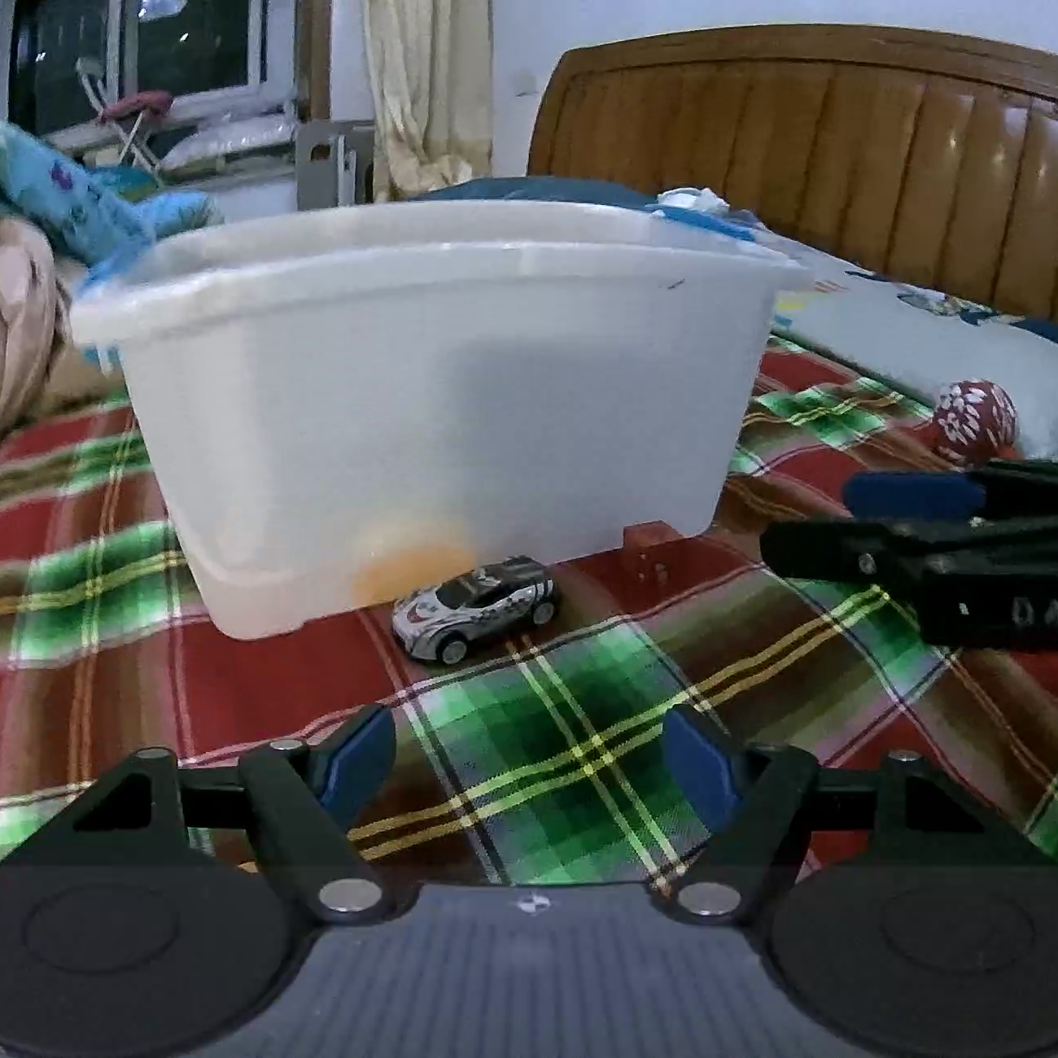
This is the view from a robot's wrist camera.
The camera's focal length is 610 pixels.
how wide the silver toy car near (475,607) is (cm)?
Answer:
2.5
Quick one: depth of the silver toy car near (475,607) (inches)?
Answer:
7.8
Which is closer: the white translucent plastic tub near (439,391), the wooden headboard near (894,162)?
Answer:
white translucent plastic tub
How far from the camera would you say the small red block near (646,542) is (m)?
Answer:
0.238
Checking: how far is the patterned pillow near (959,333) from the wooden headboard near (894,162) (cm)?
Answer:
43.6
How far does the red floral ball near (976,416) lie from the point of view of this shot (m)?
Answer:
0.329
